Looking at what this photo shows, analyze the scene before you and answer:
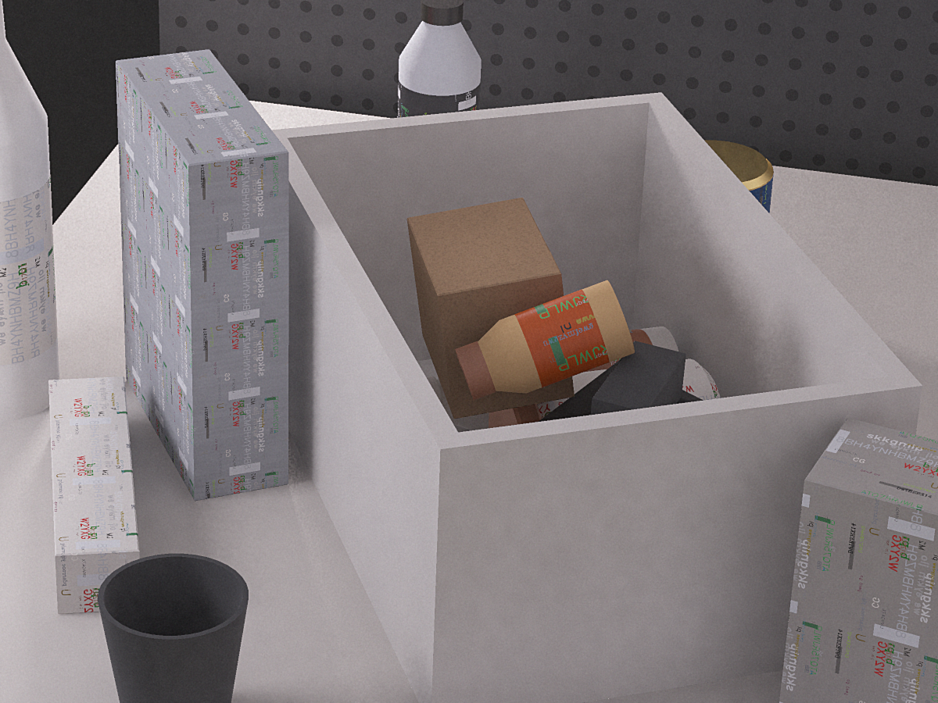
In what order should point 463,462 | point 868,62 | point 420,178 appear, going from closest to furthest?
1. point 463,462
2. point 420,178
3. point 868,62

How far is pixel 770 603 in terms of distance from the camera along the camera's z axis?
1428mm

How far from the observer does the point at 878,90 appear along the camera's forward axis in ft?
6.551

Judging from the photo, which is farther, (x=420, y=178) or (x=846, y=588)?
(x=420, y=178)

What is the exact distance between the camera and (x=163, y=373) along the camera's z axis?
1.602 m

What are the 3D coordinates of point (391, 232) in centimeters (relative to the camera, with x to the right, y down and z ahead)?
(-4.9, -7.4, 167.6)

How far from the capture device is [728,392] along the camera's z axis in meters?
1.614

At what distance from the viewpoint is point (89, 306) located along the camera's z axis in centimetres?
178.3

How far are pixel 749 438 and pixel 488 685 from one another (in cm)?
18.8

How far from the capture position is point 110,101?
280.8 centimetres

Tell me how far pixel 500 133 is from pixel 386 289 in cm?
12.3

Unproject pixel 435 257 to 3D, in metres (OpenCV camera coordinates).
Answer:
(-0.019, -0.054, 1.530)

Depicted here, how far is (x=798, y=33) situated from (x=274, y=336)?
61.2cm

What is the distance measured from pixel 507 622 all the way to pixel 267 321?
26.0 cm

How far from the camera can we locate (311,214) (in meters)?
1.534

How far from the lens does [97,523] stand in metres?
1.484

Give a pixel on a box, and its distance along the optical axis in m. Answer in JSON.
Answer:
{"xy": [91, 487], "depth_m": 1.515}
